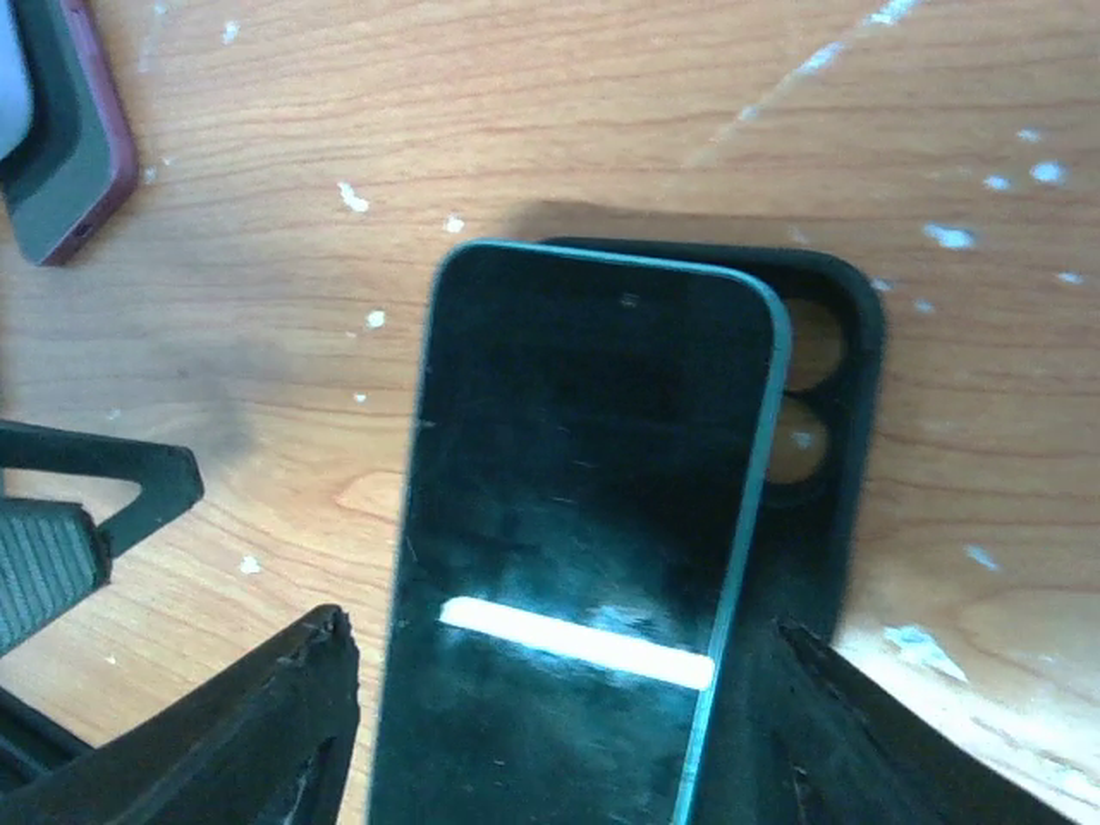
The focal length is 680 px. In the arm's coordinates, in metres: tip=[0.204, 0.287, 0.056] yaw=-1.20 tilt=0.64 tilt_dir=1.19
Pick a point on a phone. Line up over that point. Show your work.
Phone: pixel (602, 387)
Where the gripper would land: (642, 577)
Gap right in the image ≈ -0.007 m
Gap up in the image ≈ 0.035 m
Image right, in the arm's axes = (cos(yaw), sin(yaw)) = (cos(-1.20), sin(-1.20)) = (0.362, -0.932)
Image up, in the arm's axes = (-sin(yaw), cos(yaw)) = (0.932, 0.362)
Move = gap right × image right + gap up × image up = -0.007 × (0.362, -0.932) + 0.035 × (0.932, 0.362) = (0.030, 0.019) m
Target = tip + move = (0.204, 0.287) + (0.030, 0.019) = (0.234, 0.306) m
Distance to move = √(0.030² + 0.019²) = 0.036 m
Already lined up (within 0.02 m)? 0.036 ≥ 0.02, so no
